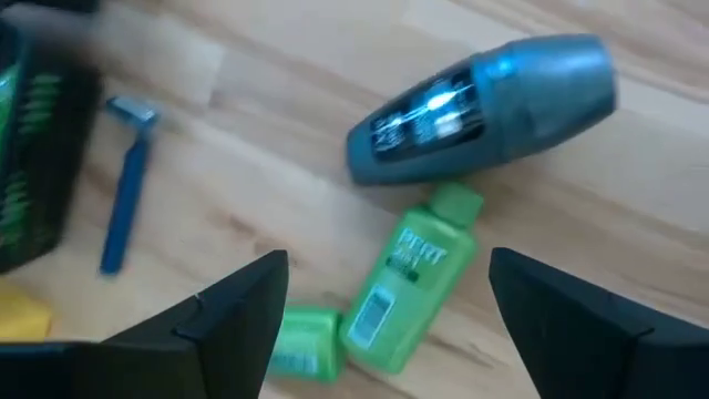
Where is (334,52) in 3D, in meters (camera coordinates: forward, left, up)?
(0.186, 0.014, 0.077)

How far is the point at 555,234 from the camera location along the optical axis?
0.553ft

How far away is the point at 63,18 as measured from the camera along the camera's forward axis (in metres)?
0.223

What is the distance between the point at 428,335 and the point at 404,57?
143mm

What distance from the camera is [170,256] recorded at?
22.6 centimetres

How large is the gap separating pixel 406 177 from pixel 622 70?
10.5cm

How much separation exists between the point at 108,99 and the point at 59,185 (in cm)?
6.5

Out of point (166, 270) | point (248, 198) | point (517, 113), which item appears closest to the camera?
point (517, 113)

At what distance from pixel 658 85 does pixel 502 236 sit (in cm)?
9.1

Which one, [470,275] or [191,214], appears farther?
[191,214]

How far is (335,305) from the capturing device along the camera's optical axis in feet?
0.660

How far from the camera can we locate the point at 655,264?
160 millimetres

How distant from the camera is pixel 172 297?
0.752 ft

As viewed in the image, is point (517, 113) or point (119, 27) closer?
point (517, 113)

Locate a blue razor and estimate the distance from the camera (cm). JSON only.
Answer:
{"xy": [122, 182], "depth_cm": 21.9}

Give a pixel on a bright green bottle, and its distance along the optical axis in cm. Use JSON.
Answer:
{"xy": [412, 280], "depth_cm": 16.3}

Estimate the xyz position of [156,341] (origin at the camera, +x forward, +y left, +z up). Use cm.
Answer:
(5.6, 3.2, -2.2)

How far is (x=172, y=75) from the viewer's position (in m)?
0.211

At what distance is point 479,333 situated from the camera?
183 millimetres
